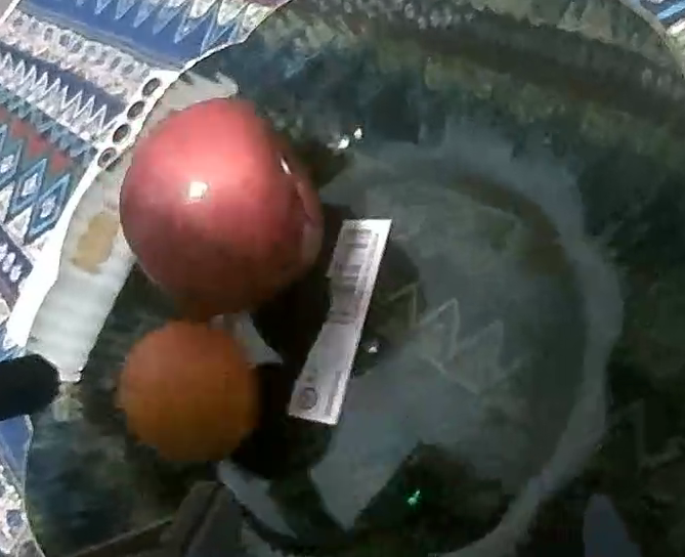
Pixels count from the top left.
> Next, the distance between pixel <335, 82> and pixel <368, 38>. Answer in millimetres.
24
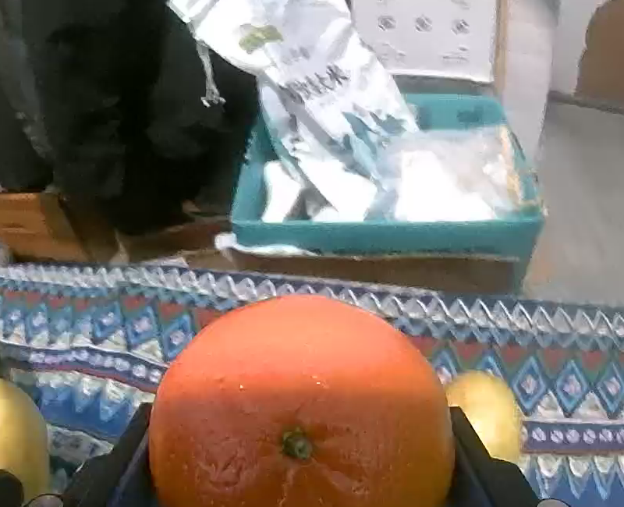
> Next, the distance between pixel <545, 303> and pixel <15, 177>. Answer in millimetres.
780
